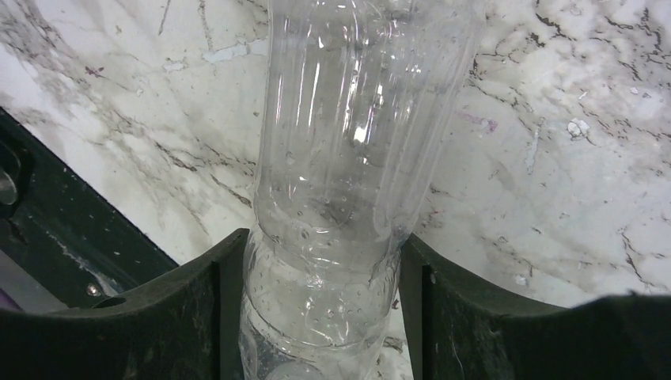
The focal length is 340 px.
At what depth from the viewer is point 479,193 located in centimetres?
15.6

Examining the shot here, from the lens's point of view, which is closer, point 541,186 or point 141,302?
point 141,302

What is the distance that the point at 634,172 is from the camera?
135 millimetres

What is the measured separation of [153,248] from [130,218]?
0.03 meters

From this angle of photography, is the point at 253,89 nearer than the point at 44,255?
Yes

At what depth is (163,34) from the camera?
0.18 metres

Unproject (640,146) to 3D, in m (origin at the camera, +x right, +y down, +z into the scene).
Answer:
(0.118, -0.018, 0.132)

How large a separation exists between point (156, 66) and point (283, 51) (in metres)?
0.08

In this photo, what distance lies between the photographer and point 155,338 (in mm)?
68

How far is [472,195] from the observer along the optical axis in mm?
158

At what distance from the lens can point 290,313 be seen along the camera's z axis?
0.16m

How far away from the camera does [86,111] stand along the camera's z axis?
21.2 centimetres

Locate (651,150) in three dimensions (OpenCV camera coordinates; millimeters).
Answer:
(121, -16, 131)

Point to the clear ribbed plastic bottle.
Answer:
(356, 119)

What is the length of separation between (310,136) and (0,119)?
24.0 centimetres

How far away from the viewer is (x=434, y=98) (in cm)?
14.3

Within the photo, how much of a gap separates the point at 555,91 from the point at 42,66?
28.4 centimetres

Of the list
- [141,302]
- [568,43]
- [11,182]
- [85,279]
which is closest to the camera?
[141,302]
